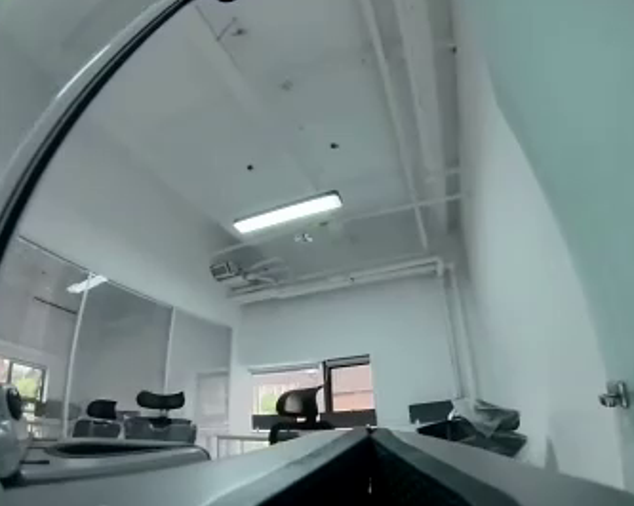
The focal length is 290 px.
Operator: Could you tell me how far apart point 412,136 and point 227,394 really are?
Robot: about 4.65 meters
Operator: Could you tell me how far apart point 440,377 and point 113,303 really are?
Robot: about 4.23 meters
Operator: Could you tell me how far apart point 217,44 and point 288,65 really are?
Robot: about 0.65 meters
